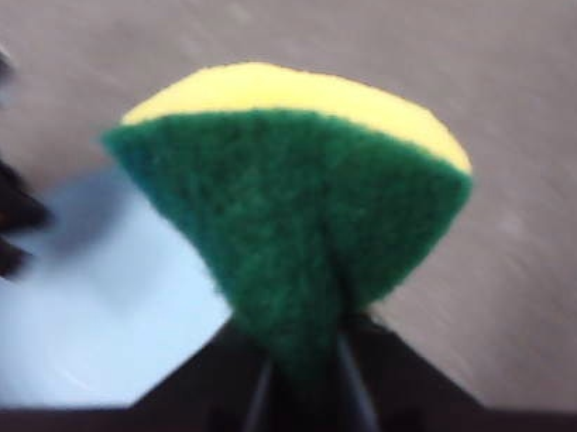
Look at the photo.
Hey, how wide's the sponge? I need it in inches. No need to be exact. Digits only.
2
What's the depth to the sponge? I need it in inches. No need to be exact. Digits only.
4
